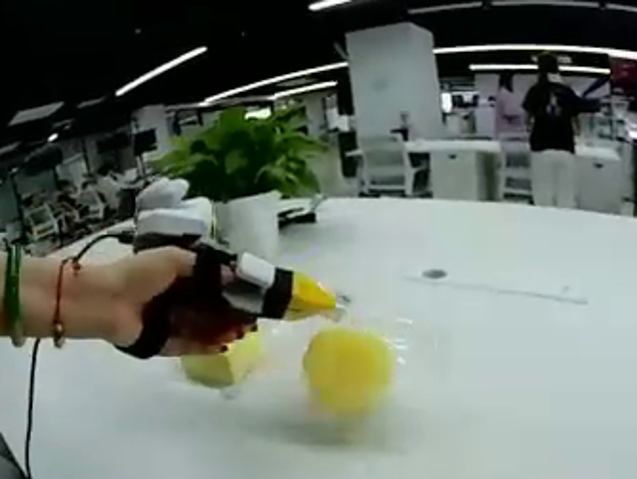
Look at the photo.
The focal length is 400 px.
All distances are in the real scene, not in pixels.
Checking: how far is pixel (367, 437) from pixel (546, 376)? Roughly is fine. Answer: around 0.2 m
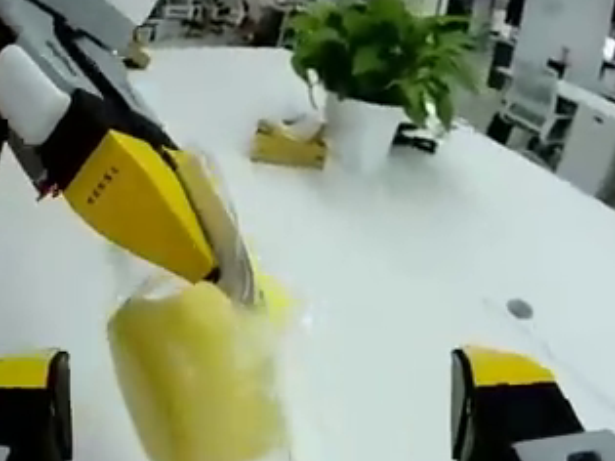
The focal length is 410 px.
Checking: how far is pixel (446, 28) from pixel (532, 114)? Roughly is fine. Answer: around 2.8 m
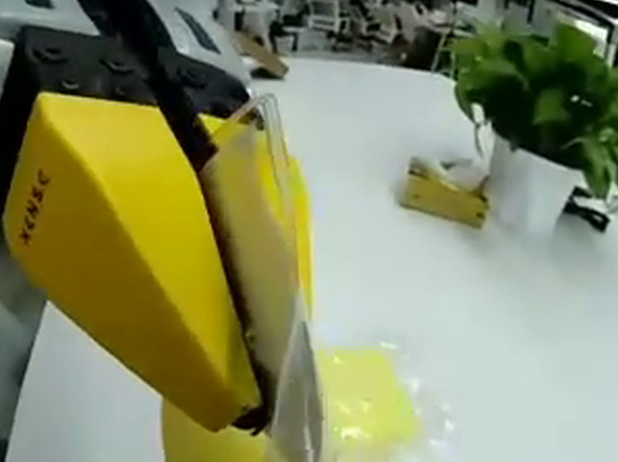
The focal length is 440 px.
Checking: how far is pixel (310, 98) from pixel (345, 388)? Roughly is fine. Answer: around 0.9 m
